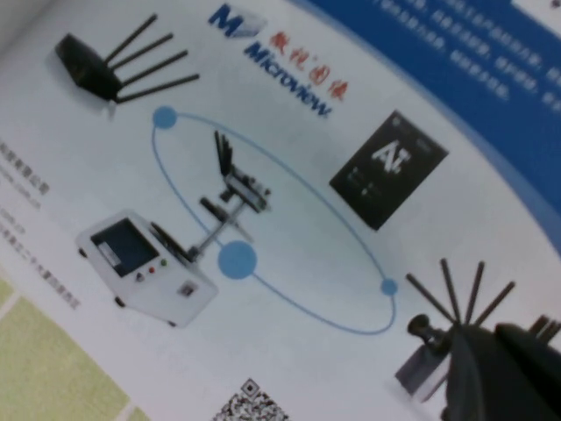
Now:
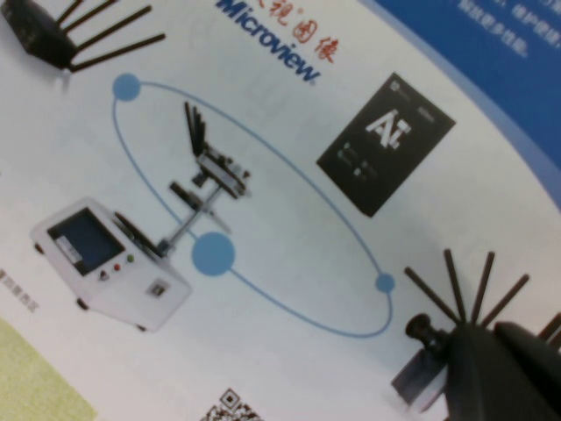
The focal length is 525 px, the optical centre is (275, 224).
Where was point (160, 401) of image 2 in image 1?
[187, 391]
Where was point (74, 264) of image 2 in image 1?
[114, 267]
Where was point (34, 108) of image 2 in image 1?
[84, 132]
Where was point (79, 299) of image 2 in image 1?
[117, 298]
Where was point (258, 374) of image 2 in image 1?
[275, 368]
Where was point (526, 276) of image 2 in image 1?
[512, 283]
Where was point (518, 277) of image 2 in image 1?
[505, 284]
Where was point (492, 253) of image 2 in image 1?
[482, 263]
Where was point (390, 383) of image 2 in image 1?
[394, 375]
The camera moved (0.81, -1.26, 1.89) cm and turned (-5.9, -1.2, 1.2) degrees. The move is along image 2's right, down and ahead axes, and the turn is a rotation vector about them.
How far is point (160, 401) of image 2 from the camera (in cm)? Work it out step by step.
Same point in image 1: (187, 391)
Lens distortion: small
Without the rotation = (187, 391) rotated by (5.9, 1.2, -1.2) degrees = (203, 334)
Parallax in y = 334 - 401 = -67 px
Pixels from centre = 334 - 224 = 110 px
Depth = (focal length * move down - pixels from centre * move ahead) / parallax = (525 * (-1.26) - 110 * 1.89) / (-67) = (-661.5 - 207.9) / (-67) = -869.4 / (-67) = 13.0 cm
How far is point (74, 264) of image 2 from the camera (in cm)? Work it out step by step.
Same point in image 1: (114, 267)
Lens distortion: small
Without the rotation = (114, 267) rotated by (5.9, 1.2, -1.2) degrees = (127, 216)
Parallax in x = 127 - 74 = 53 px
Pixels from centre = 127 - 275 = -148 px
Depth = (focal length * move right - pixels from centre * move ahead) / parallax = (525 * 0.81 - (-148) * 1.89) / 53 = (425.25 - (-279.72)) / 53 = 704.97 / 53 = 13.3 cm
